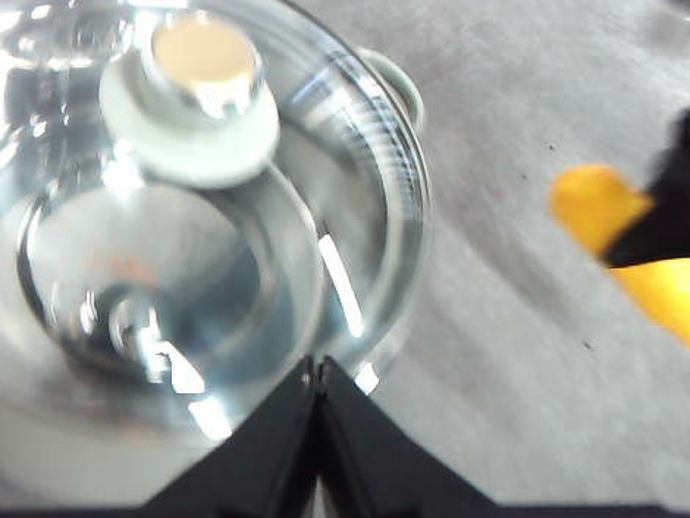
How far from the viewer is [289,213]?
1.221 ft

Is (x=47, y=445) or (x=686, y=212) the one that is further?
(x=686, y=212)

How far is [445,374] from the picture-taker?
44.3cm

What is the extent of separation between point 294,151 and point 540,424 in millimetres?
247

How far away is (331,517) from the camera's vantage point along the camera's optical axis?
0.356 feet

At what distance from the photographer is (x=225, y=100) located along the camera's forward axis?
23.2 cm

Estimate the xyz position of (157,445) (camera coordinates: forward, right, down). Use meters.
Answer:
(0.223, -0.063, 0.062)

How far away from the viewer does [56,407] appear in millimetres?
218

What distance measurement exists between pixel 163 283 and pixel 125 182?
0.061 m

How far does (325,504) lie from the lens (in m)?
0.114

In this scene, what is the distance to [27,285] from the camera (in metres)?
0.318

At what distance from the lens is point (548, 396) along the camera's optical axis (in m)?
0.464

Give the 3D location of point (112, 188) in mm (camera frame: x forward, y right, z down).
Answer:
(357, -126, -38)

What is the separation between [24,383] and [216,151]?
0.103 m

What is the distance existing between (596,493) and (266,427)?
16.01 inches

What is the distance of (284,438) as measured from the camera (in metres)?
0.096

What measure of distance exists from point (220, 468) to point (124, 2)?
28.3 centimetres

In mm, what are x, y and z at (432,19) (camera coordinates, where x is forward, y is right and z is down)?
(608, 79, -218)

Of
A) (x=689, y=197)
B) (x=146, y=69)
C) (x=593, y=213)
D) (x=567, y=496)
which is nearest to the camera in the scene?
(x=146, y=69)

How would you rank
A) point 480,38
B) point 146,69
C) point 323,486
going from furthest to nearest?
point 480,38 > point 146,69 > point 323,486

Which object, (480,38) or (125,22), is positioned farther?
(480,38)

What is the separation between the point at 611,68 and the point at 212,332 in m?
0.516

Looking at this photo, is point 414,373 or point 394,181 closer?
point 394,181
